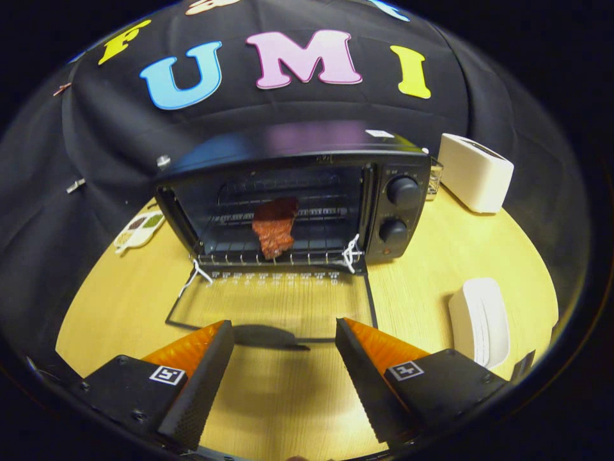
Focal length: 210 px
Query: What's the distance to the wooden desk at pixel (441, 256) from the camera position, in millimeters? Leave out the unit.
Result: 306
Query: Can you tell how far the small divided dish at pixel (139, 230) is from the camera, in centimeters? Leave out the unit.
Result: 42.2
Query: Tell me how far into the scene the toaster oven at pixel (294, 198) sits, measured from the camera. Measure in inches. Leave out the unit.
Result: 13.1
